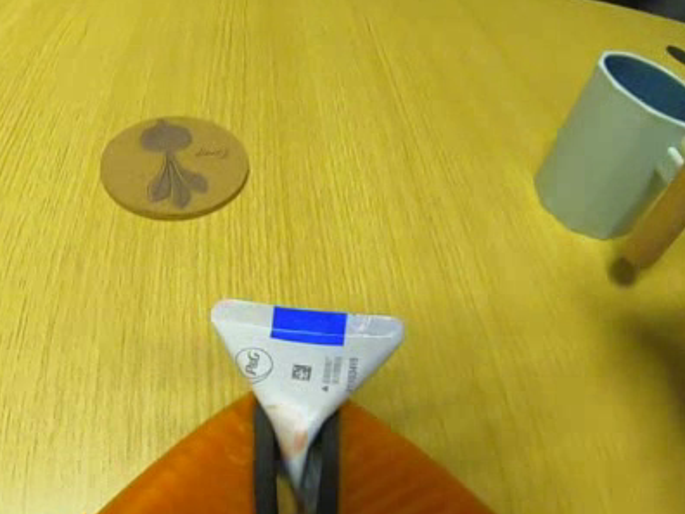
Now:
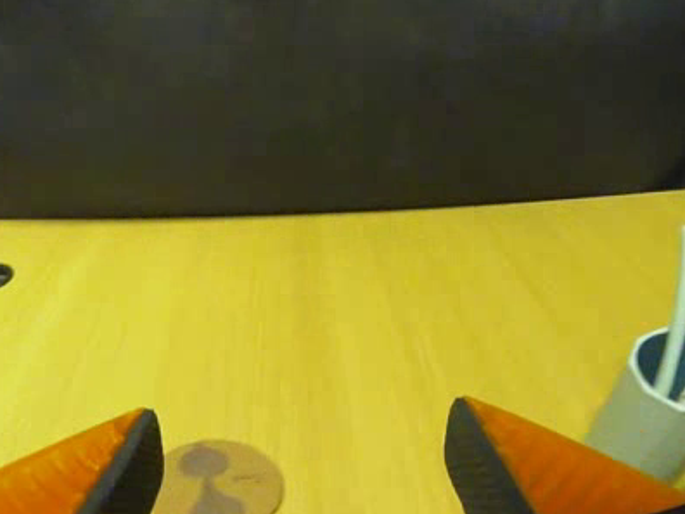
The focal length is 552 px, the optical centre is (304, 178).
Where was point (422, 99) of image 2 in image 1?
out of view
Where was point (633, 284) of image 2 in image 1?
hidden
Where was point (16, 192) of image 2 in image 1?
out of view
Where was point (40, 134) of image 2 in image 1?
out of view
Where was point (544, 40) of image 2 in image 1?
out of view
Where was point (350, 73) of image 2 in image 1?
out of view
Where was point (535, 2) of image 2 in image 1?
out of view
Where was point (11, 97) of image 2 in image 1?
out of view
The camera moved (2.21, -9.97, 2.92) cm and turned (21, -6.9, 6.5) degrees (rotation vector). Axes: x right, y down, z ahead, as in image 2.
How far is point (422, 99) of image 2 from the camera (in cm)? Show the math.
In image 1: out of view, so can't triangulate
Depth by eye ≈ 57.7 cm
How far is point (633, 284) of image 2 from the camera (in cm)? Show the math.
In image 1: hidden, so can't triangulate
Depth by eye ≈ 48.1 cm
